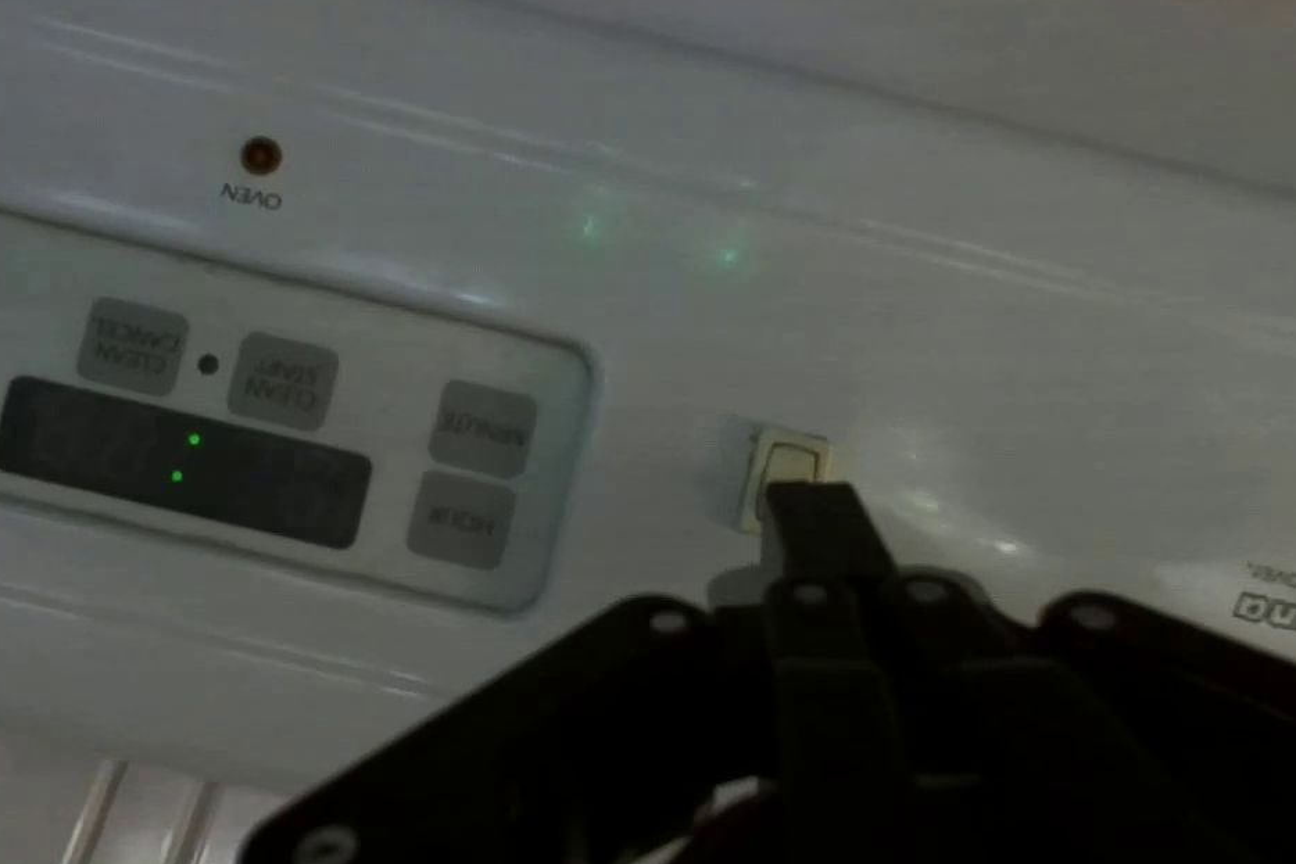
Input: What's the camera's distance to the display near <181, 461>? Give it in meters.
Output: The camera is 0.196 m from the display near <181, 461>.
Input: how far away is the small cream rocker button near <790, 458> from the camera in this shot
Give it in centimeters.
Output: Close to 19.8 cm.
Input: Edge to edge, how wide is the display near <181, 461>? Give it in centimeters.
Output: 1.8 cm wide.
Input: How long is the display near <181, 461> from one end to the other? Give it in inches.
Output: around 2.8 in
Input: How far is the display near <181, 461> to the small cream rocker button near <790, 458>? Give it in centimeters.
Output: They're about 11.8 cm apart.
